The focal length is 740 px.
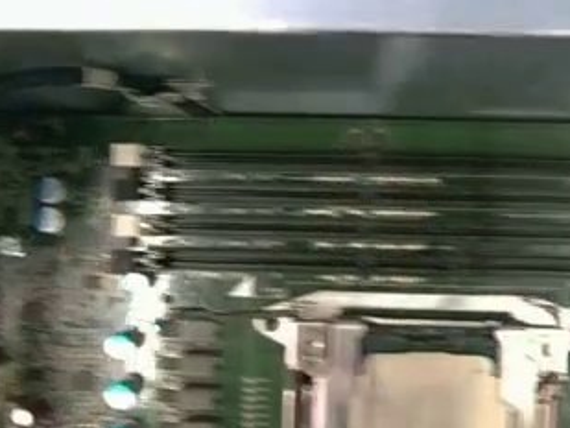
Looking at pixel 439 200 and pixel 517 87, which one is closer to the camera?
pixel 517 87

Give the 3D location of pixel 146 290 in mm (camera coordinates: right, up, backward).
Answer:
(-42, -23, -226)

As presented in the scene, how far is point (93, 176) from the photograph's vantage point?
22.8 cm

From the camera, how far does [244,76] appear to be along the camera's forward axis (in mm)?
178

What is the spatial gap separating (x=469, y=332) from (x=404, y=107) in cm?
7.0

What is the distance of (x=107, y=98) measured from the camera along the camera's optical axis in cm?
20.4

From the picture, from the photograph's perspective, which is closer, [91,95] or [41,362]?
[91,95]

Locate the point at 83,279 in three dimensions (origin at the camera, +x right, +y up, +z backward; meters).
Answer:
(-0.062, -0.020, -0.229)

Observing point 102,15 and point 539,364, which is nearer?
point 102,15

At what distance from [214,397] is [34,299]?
6.4 cm

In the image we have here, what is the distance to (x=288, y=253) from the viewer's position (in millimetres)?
224

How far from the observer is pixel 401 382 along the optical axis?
0.710 ft

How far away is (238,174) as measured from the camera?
0.224 meters

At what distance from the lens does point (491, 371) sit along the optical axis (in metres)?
0.215

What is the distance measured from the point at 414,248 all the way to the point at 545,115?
0.180 ft

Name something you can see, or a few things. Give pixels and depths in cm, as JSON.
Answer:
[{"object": "cpu cover", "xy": [314, 351], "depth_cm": 22.0}]

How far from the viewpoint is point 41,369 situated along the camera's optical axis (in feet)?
0.756

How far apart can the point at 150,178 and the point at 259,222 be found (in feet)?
0.115
